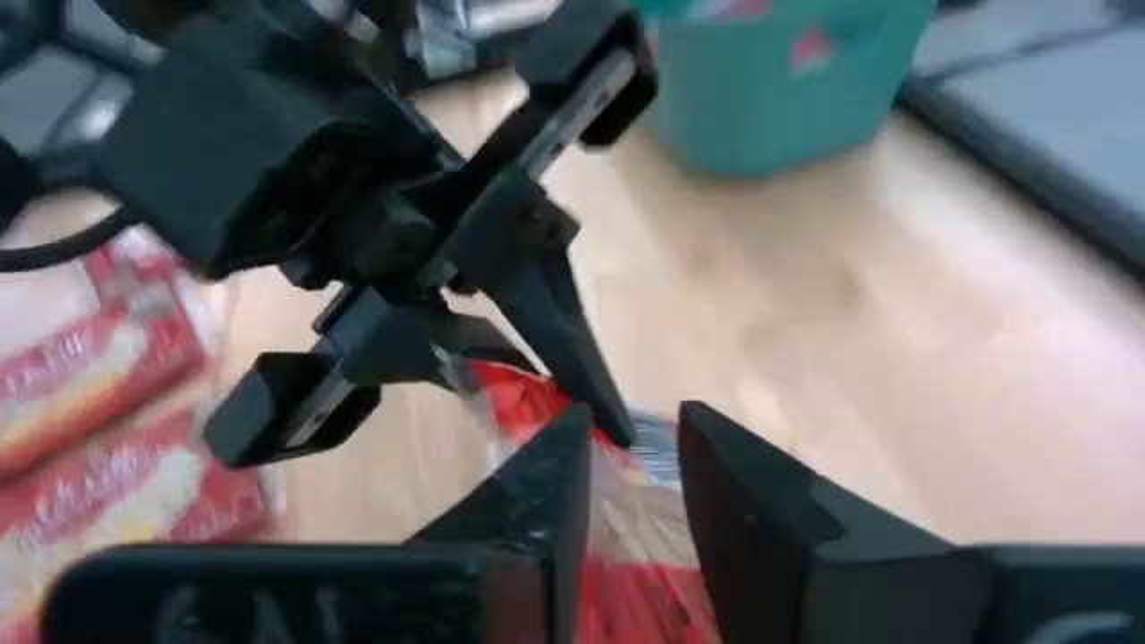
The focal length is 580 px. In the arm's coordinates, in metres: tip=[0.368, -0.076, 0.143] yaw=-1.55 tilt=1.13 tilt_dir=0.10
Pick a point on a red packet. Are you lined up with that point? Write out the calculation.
Red packet: at (126, 351)
Where the gripper would land if lowered straight down: (646, 505)
Gap right in the picture ≈ -0.315 m
Gap up in the picture ≈ 0.171 m
Picture right, in the arm's axes = (cos(yaw), sin(yaw)) = (cos(-1.55), sin(-1.55)) = (0.021, -1.000)
Picture up, in the arm's axes = (-sin(yaw), cos(yaw)) = (1.000, 0.021)
Move = gap right × picture right + gap up × picture up = -0.315 × (0.021, -1.000) + 0.171 × (1.000, 0.021) = (0.164, 0.319) m
Goal = tip + move = (0.368, -0.076) + (0.164, 0.319) = (0.532, 0.243) m
Length of the move = √(0.164² + 0.319²) = 0.359 m
Lined up (within 0.02 m)? 0.359 ≥ 0.02, so no
